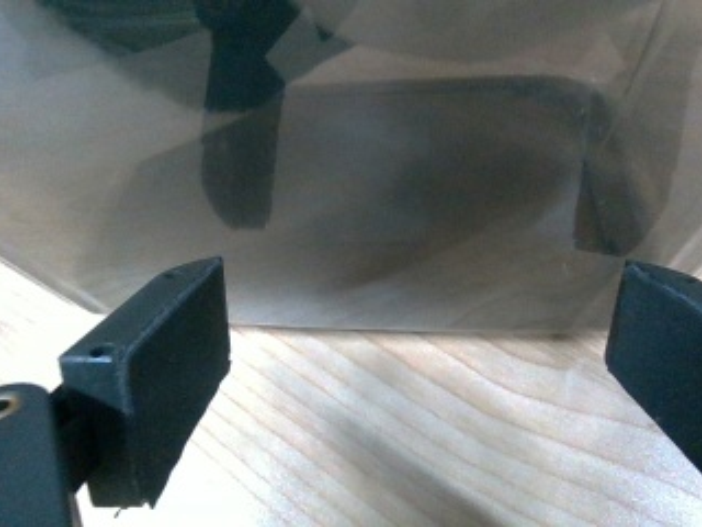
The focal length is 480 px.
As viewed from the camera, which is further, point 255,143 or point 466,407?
point 466,407

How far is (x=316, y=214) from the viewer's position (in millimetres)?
86

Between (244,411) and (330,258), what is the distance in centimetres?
6.3

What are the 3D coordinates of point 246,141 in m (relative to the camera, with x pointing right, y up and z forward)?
(-0.016, 0.019, 0.073)

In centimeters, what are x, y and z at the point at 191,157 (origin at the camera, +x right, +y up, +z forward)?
(-2.5, 1.7, 7.8)

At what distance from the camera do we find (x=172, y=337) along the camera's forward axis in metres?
0.07

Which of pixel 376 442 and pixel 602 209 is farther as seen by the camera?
pixel 376 442

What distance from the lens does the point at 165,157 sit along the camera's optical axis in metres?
0.08

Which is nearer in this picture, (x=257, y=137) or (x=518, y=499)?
(x=257, y=137)

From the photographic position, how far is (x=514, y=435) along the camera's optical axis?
120 mm

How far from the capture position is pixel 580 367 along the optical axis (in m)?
0.13

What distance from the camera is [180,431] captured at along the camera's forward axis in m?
0.07

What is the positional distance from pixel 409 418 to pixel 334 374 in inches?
0.98

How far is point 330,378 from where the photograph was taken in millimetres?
137

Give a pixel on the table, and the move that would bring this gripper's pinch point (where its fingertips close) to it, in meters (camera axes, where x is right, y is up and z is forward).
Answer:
(367, 440), offset (-0.009, -0.040, 0.013)

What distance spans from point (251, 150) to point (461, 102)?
0.03 m

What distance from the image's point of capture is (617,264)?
90 millimetres

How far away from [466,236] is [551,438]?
0.07m
